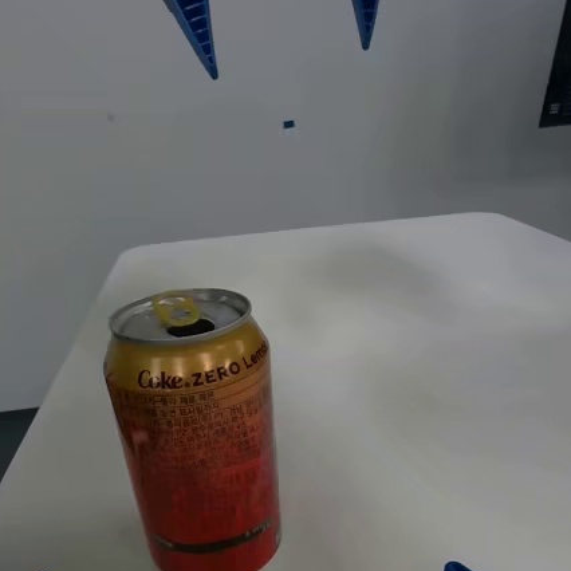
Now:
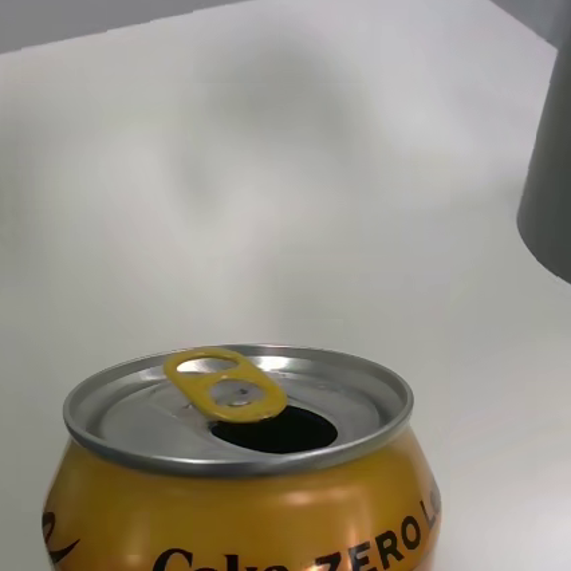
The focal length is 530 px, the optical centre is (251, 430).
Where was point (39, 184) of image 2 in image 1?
hidden
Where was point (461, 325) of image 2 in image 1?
[552, 409]
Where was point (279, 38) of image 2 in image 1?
[365, 237]
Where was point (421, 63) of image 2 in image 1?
[487, 253]
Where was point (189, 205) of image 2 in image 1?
[291, 324]
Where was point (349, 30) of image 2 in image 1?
[423, 235]
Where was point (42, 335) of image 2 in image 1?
hidden
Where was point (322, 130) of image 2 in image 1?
[405, 287]
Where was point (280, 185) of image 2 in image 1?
[371, 316]
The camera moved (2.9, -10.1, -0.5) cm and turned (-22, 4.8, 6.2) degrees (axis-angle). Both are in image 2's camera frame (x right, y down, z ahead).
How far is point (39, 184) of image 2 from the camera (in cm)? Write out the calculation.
Same point in image 1: hidden, so can't triangulate
Depth by eye: about 49.7 cm
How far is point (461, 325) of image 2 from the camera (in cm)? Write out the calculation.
Same point in image 1: (552, 409)
Lens distortion: small
Without the rotation = (552, 409) rotated by (22, -4.8, -6.2) degrees = (508, 164)
Shift in y = 164 - 325 = -161 px
Pixels from centre = 164 - 430 = -266 px
Depth = (focal length * move down - pixels from centre * move ahead) / shift = (530 * (-10.1) - (-266) * (-0.5)) / (-161) = (-5353 - 133) / (-161) = -5486 / (-161) = 34.1 cm
